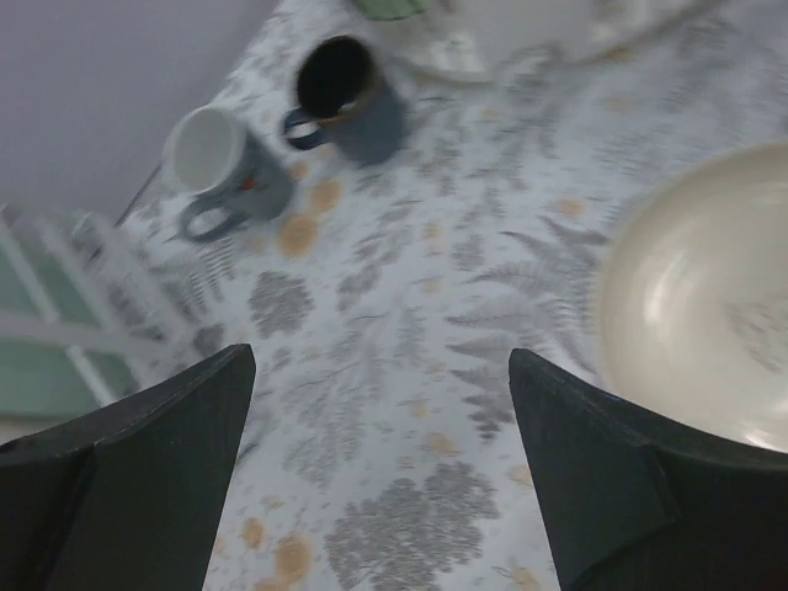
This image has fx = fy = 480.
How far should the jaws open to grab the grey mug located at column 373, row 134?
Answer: The physical width of the grey mug located at column 373, row 134 comes out to 3.2 inches.
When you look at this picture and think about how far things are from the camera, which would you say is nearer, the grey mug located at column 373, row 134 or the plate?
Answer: Looking at the grey mug located at column 373, row 134 and the plate, the camera sits closer to the plate.
